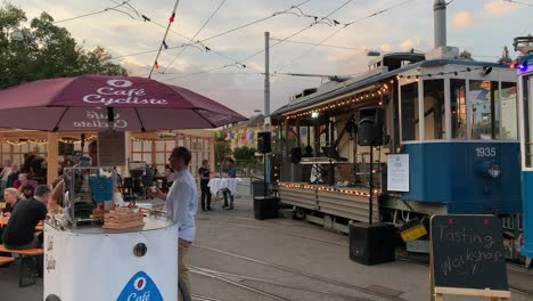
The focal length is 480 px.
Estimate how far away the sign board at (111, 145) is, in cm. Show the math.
Endpoints: (111, 129), (111, 166)
Real size ≈ 34.7 cm
Apparent size = 166 - 129 = 37 px
Depth = focal length * real size / apparent size = 480 * 34.7 / 37 = 450.2 cm
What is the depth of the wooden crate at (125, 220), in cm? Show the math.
Endpoints: (103, 221), (143, 220)
Real size ≈ 29.7 cm
Apparent size = sqrt((143 - 103)^2 + (221 - 220)^2) = 40 px
Depth = focal length * real size / apparent size = 480 * 29.7 / 40 = 356.4 cm
